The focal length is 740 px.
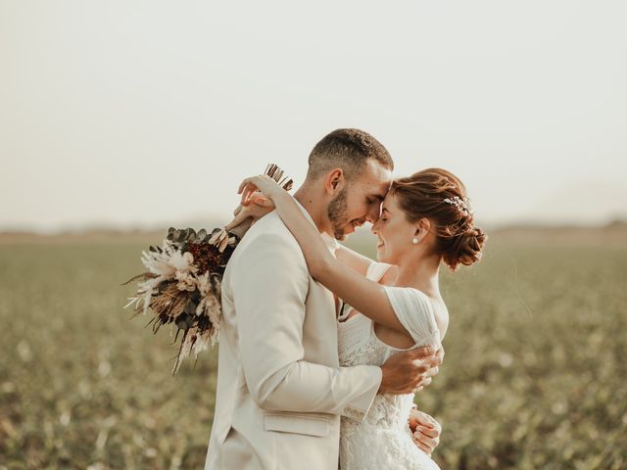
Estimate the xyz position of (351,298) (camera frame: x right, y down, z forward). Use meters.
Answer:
(0.15, 0.25, 2.96)

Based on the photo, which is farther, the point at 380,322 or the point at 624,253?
the point at 624,253

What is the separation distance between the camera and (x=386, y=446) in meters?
3.11

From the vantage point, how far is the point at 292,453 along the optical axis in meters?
2.83

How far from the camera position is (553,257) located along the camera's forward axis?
47.6 meters

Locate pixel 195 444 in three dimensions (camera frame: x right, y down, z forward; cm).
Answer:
(-101, 179, 632)

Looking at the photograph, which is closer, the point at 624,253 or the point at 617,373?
the point at 617,373

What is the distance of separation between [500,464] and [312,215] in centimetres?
421

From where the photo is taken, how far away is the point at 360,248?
66.8 metres

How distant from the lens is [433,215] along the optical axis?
10.9ft

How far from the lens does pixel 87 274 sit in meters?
32.6

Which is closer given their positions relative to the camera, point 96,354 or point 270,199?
point 270,199

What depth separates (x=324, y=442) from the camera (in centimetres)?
293

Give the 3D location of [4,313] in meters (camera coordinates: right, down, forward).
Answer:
(-7.22, 1.84, 17.20)

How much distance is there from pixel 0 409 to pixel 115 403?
1.52 metres

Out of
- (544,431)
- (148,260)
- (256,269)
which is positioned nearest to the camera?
(256,269)

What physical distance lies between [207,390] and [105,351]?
3471 mm

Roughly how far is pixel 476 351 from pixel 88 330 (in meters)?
8.16

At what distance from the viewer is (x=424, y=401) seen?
7.76 metres

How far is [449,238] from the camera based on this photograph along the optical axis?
3367 mm

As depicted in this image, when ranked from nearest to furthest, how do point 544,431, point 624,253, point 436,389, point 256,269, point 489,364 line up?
point 256,269 < point 544,431 < point 436,389 < point 489,364 < point 624,253

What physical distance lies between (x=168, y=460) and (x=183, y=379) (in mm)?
4178

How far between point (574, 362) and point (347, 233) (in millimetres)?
9216
